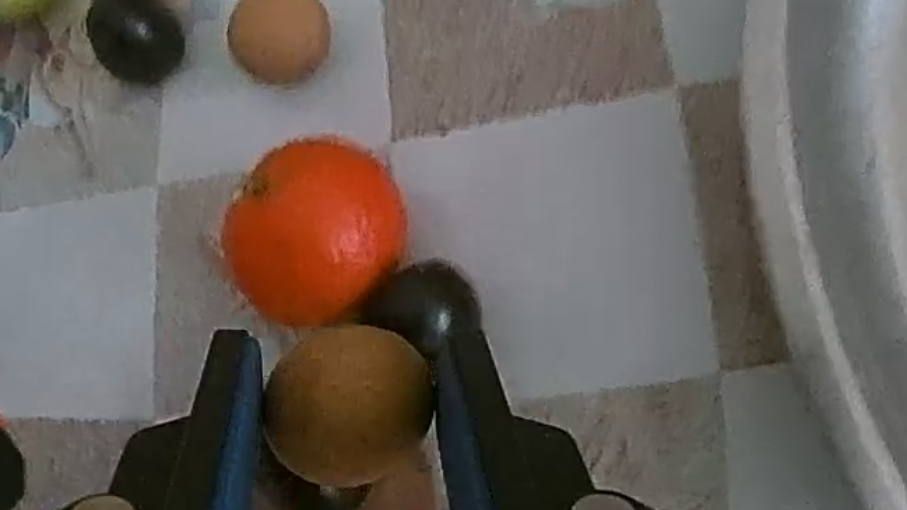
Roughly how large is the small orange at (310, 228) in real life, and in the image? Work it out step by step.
Real size ≈ 4.0 cm
Endpoints: (244, 296), (380, 159)
Apparent size = sqrt((380 - 244)^2 + (296 - 159)^2) = 193 px
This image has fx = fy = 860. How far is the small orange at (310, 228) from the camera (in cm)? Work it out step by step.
Distance from the camera = focal length * real size / apparent size = 860 * 4.0 / 193 = 17.8 cm
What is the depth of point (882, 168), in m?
0.151
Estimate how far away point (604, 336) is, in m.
0.168
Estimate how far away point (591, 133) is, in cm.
18.3
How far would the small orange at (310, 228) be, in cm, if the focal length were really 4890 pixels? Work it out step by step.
Distance from the camera = focal length * real size / apparent size = 4890 * 4.0 / 193 = 101.3 cm
